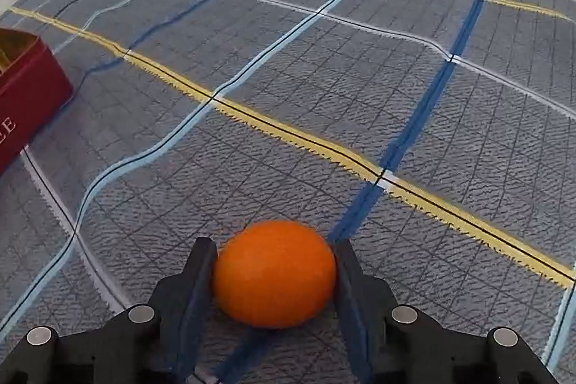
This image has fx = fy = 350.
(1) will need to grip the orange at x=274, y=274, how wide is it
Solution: roughly 0.038 meters
